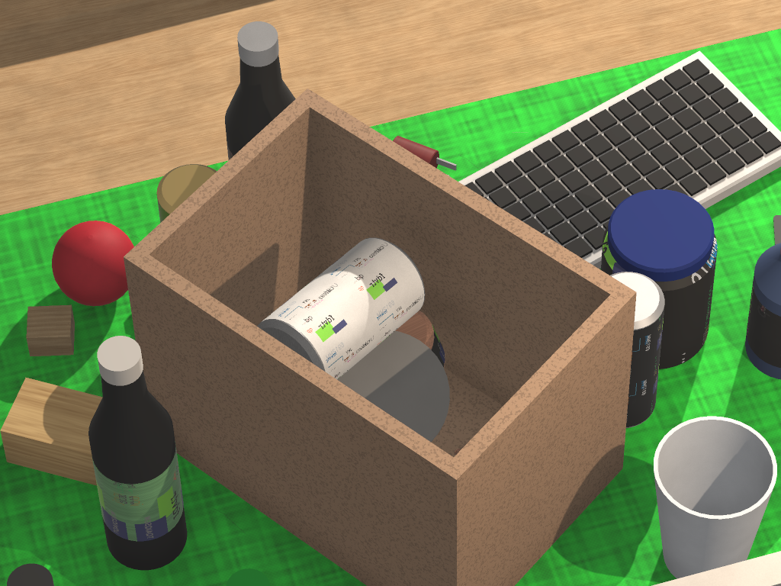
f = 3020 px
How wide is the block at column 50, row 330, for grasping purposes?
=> 0.04 m
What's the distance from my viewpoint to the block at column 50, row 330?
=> 2.33 m
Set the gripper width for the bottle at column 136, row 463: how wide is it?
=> 0.06 m
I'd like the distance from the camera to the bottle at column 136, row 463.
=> 2.11 m
